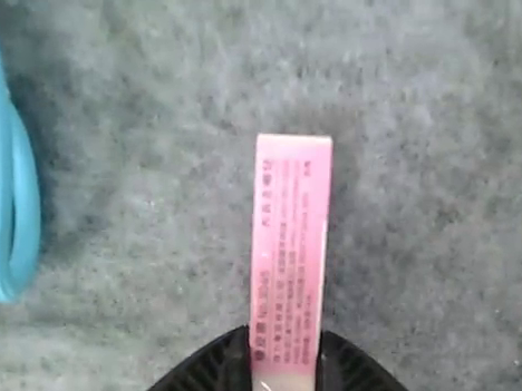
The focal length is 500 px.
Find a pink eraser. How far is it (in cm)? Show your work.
Pixel: (290, 245)
Edge pixels: (250, 267), (323, 270)
Size in the image = √((323 − 250)² + (270 − 267)²) = 73 px
Actual size ≈ 1.7 cm
Distance from the camera = focal length × actual size ÷ size in the image = 500 × 1.7 ÷ 73 = 11.6 cm
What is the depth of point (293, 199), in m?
0.11
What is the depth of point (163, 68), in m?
0.11
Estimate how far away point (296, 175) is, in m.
0.11
